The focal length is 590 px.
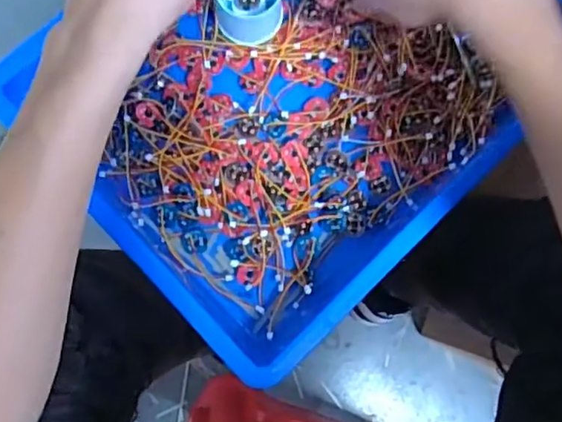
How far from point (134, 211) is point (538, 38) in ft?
1.022

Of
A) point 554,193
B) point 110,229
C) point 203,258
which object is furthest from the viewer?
point 203,258

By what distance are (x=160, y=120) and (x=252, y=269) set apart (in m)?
0.139

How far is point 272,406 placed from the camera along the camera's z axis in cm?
84.2

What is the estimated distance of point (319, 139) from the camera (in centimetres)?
48.5

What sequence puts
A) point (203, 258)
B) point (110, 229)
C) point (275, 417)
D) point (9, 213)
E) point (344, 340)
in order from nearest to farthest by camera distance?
point (9, 213) → point (110, 229) → point (203, 258) → point (275, 417) → point (344, 340)

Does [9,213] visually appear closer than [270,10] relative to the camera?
Yes

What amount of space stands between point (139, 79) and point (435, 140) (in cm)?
24.4

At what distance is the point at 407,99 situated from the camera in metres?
0.478

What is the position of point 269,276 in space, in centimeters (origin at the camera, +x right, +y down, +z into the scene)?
(-0.9, 5.2, 47.7)

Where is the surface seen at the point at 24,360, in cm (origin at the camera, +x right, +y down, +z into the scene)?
(-11.9, 6.9, 27.6)

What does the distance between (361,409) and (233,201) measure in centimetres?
57.5

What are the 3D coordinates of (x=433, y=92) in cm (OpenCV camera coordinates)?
(12.3, -9.6, 47.7)

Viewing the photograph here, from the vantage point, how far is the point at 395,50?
18.94 inches

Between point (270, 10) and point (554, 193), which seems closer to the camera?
point (554, 193)

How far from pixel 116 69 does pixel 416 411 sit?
80.4 cm

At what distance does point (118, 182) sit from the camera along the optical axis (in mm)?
471

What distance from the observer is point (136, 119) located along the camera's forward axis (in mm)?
466

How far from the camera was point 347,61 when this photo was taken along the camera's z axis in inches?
19.27

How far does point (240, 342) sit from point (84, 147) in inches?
9.21

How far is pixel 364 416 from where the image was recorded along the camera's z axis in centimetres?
92.1

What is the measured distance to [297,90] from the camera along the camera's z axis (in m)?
0.490

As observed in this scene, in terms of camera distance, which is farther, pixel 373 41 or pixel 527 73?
pixel 373 41
